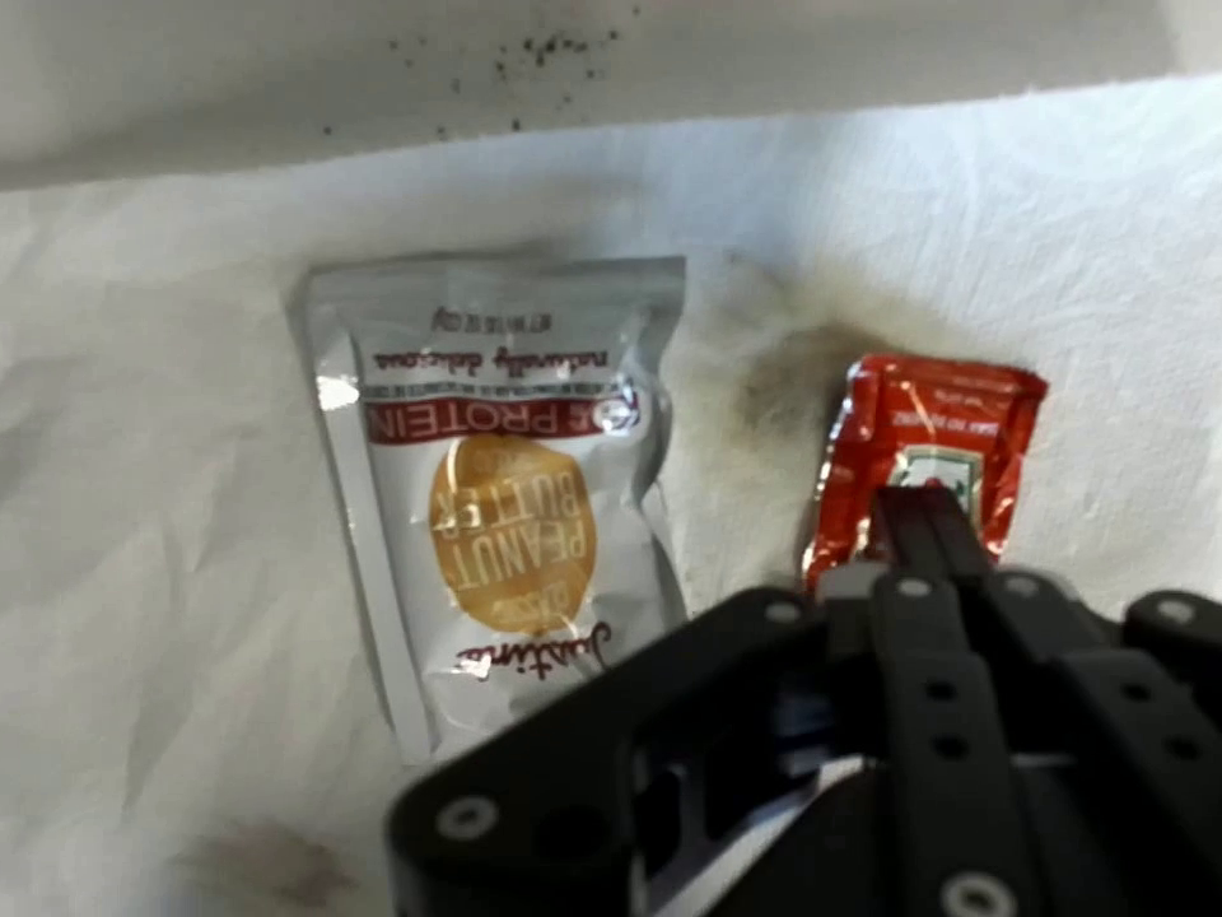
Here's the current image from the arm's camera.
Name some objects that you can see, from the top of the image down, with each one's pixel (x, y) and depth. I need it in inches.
- red ketchup packet: [964, 428]; 7.0 in
- peanut butter packet: [497, 432]; 6.8 in

